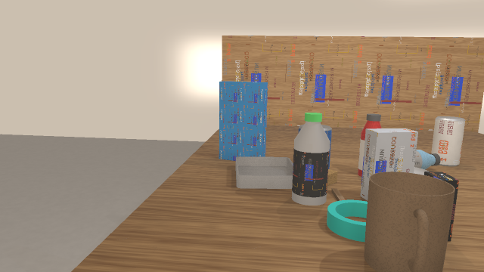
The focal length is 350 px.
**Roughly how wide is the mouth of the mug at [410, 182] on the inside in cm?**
8.8

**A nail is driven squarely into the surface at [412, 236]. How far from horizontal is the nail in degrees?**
1

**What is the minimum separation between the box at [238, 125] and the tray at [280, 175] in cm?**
2.9

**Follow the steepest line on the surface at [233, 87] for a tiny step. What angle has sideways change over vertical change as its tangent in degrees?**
0

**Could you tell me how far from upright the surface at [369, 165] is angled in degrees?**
0

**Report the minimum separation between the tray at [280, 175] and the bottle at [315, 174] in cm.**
2.7

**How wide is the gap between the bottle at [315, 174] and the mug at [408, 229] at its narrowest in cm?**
14.9

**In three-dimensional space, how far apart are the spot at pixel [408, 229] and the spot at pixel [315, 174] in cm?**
23.0

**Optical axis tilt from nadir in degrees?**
80

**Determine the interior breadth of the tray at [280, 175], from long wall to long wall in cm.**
12.1

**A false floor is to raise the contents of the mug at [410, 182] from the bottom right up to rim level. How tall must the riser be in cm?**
10.0

